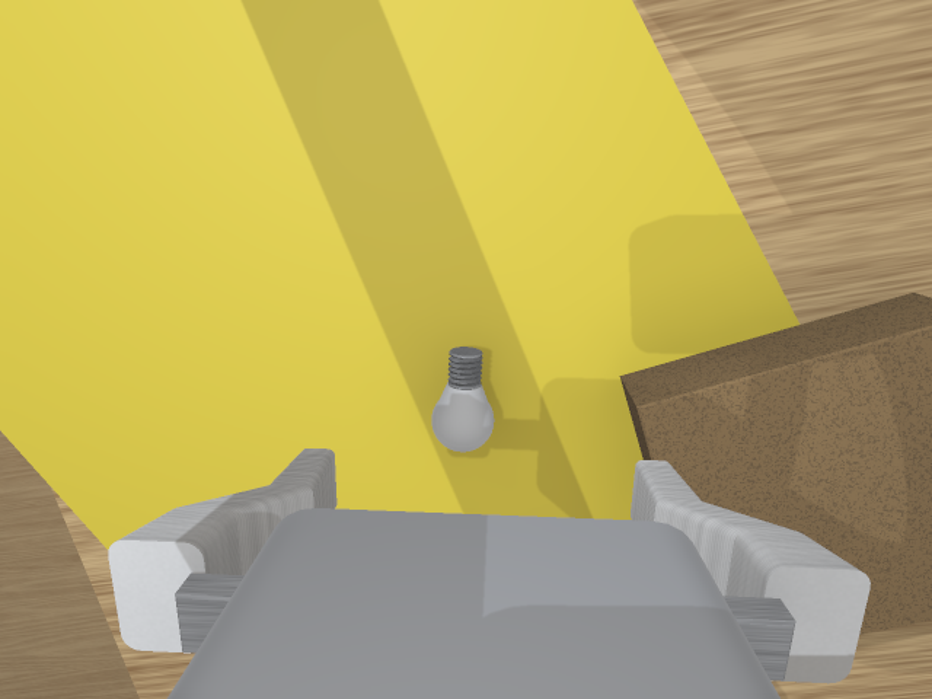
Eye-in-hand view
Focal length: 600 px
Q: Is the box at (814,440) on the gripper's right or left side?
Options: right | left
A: right
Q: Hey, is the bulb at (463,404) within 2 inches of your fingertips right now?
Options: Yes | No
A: No
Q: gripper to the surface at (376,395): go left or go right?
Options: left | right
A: left
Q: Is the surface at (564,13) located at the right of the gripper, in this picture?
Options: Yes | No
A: Yes
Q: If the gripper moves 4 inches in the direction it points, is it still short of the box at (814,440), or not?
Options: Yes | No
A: No
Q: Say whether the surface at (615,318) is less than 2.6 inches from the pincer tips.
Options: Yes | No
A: No
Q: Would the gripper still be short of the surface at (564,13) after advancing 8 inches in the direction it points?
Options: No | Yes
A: No
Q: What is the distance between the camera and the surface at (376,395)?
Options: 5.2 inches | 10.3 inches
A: 10.3 inches
